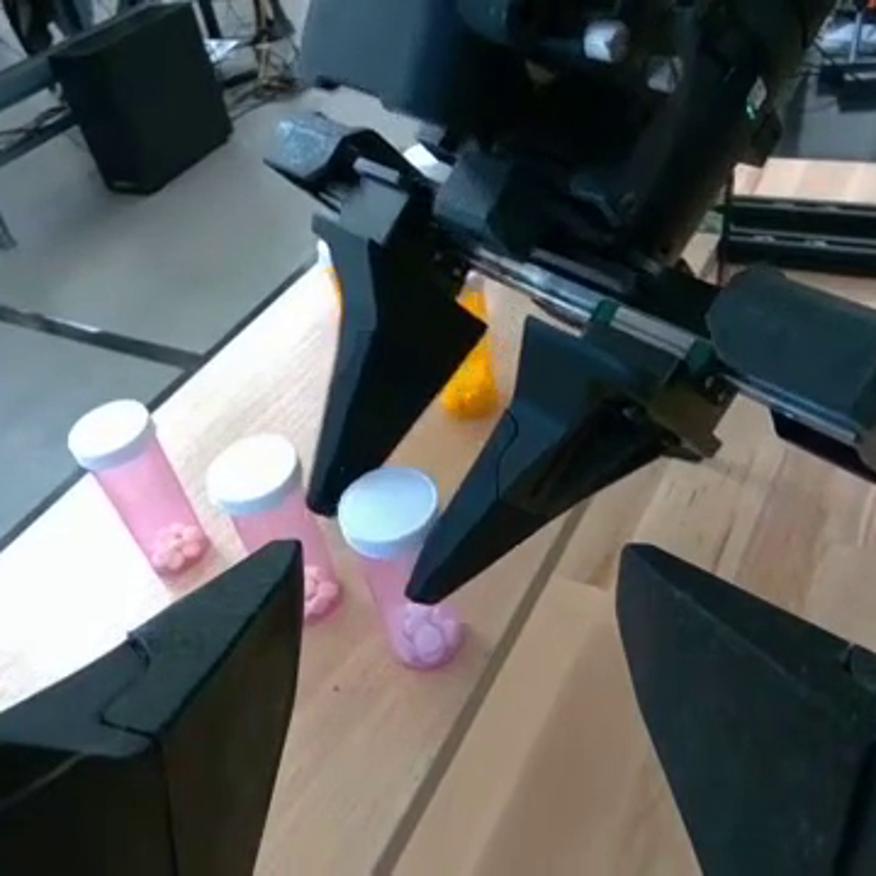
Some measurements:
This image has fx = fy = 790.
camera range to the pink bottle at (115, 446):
24 cm.
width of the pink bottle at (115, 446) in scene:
2 cm.
